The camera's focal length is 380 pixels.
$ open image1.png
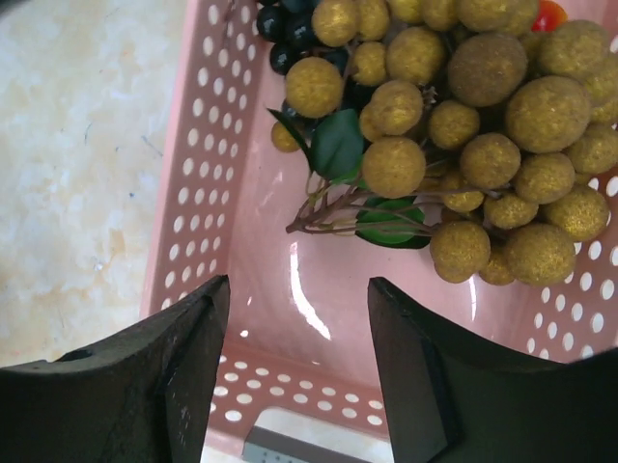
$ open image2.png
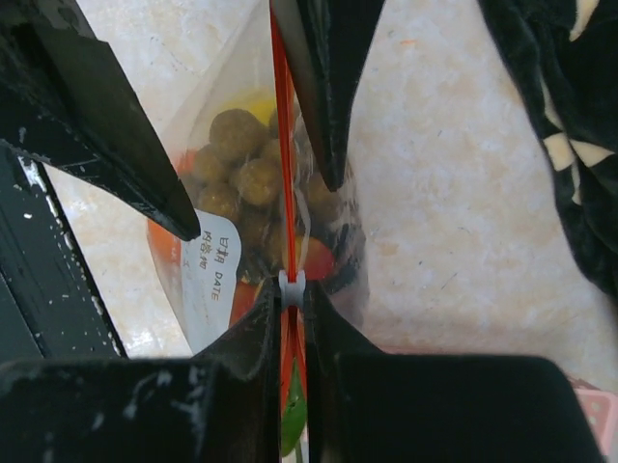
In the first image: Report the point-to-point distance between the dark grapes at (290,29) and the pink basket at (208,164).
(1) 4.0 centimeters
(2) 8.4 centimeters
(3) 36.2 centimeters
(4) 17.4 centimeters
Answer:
(2)
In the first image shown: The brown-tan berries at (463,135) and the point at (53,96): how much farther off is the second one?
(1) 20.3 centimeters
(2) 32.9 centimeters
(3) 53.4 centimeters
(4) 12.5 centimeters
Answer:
(4)
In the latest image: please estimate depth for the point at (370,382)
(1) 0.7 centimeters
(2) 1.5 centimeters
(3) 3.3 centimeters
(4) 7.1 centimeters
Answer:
(3)
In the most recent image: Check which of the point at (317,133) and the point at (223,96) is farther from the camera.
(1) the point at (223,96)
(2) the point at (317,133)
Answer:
(1)
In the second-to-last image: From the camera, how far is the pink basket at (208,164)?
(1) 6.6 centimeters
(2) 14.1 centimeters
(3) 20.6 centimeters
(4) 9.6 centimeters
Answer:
(3)
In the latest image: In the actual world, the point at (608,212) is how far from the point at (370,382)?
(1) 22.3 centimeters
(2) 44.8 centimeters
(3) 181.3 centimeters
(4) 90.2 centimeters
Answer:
(2)
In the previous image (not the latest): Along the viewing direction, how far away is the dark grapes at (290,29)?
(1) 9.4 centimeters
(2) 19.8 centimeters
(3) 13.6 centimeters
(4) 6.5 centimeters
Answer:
(2)
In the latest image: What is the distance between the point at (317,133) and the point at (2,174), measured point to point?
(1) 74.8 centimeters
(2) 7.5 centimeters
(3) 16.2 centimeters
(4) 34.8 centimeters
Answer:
(4)
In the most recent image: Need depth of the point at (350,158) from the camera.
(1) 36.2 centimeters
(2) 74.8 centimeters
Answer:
(1)
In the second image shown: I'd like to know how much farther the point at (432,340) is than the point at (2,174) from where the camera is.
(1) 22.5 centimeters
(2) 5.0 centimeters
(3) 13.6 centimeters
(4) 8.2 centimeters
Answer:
(4)
